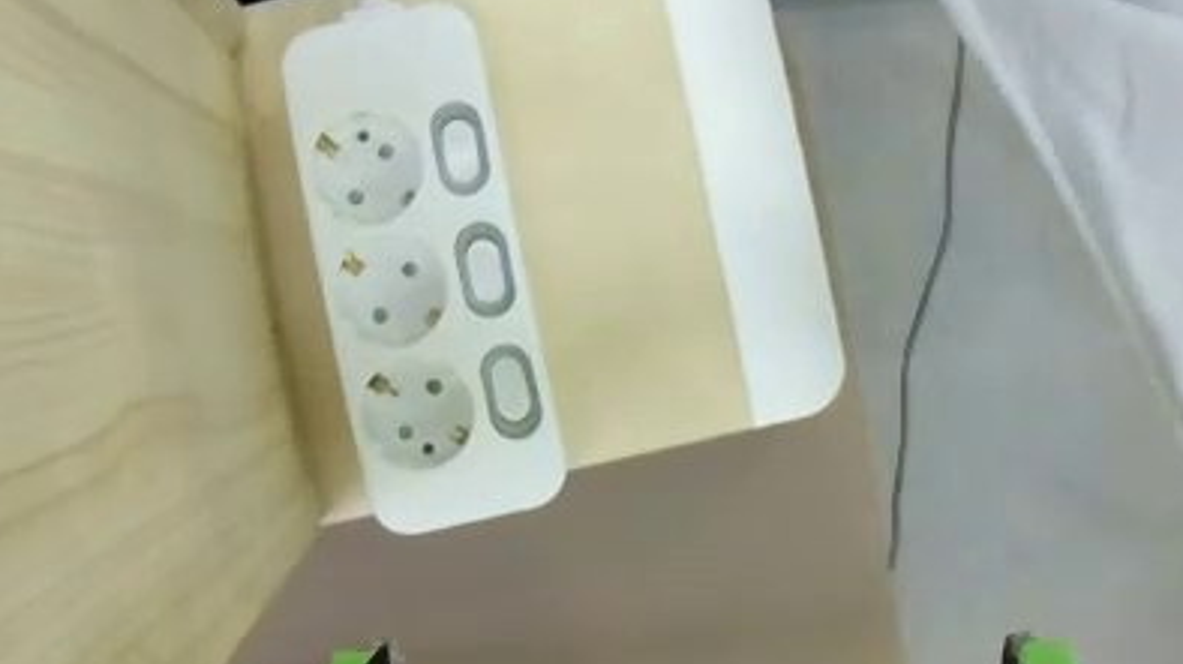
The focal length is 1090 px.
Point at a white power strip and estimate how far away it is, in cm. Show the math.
Pixel: (391, 121)
Edge pixels: (368, 8), (474, 520)
Apparent size = √((474 - 368)² + (520 - 8)²) = 523 px
Physical size ≈ 17.8 cm
Depth = focal length × physical size / apparent size = 1090 × 17.8 / 523 = 37.1 cm
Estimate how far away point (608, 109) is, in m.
0.402
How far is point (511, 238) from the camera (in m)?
0.360
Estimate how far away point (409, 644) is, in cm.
45.3
